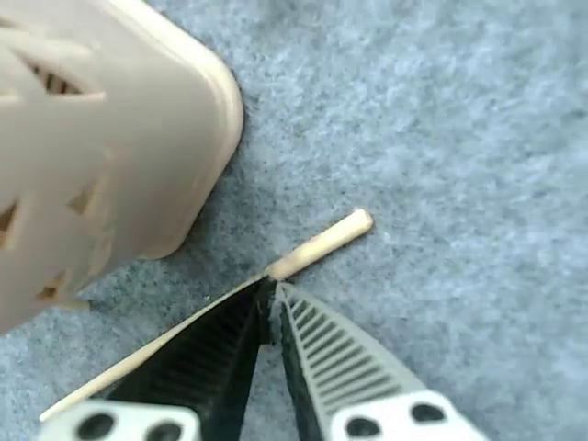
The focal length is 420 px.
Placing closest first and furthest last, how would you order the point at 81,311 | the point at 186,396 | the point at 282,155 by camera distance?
the point at 186,396 < the point at 282,155 < the point at 81,311

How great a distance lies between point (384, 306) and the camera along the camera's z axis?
0.12m

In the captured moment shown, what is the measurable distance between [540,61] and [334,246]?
64 millimetres

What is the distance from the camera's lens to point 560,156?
9.2cm

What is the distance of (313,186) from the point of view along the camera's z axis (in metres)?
0.12

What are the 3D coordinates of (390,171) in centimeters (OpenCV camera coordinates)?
(2.6, -1.1, 10.6)

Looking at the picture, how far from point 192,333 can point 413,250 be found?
0.06m

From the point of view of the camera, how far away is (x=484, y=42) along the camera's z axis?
9.0cm

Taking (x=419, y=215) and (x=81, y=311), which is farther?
(x=81, y=311)

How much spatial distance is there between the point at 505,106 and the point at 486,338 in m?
0.06

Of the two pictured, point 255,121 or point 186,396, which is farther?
point 255,121

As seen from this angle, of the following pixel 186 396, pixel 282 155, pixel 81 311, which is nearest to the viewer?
pixel 186 396

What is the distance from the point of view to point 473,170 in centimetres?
9.9

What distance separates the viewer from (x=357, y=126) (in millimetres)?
105

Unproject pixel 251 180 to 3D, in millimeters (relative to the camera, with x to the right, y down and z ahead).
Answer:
(-10, -10, 121)

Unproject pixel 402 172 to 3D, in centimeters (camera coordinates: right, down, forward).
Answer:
(2.9, -1.1, 10.5)

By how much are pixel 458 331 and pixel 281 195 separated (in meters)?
0.06

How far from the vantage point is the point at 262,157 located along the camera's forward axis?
117mm

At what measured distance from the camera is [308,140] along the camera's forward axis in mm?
111

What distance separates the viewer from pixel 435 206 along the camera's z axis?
104 mm

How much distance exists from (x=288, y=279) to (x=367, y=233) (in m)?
0.03

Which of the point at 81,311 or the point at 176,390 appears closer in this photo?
the point at 176,390
